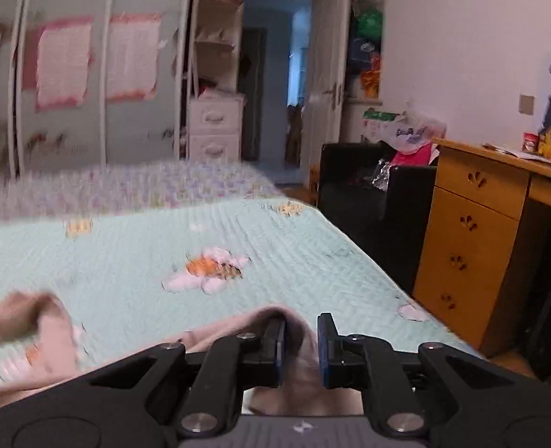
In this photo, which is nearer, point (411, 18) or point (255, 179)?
point (255, 179)

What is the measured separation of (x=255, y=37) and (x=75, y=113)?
8.442 ft

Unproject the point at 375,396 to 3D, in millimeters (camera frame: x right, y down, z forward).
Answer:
(19, 35, 62)

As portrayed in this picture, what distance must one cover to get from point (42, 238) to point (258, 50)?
12.573 ft

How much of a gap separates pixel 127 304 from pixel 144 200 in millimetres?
580

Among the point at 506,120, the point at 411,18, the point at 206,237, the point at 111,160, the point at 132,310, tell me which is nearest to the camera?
the point at 132,310

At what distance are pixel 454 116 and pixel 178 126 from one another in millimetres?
1762

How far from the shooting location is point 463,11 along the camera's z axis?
1405mm

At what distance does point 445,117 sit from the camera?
1678 millimetres

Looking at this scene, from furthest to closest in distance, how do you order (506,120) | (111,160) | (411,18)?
(111,160), (411,18), (506,120)

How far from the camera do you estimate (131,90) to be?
212.2cm

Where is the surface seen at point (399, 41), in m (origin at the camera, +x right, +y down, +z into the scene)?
(0.778, -1.202, 1.960)

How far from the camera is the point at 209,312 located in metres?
0.493

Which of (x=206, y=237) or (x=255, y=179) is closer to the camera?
(x=206, y=237)

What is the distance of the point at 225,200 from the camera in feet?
3.370

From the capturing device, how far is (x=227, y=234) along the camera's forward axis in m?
0.776

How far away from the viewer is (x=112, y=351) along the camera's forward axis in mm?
390

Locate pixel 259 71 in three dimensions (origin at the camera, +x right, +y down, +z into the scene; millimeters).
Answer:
(-214, -1855, 3990)

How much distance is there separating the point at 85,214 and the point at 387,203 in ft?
3.309

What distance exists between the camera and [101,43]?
1.929m

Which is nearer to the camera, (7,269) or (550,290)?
(7,269)

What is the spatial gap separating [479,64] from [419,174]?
79.5 cm

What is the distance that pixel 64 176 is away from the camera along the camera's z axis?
1.358 meters
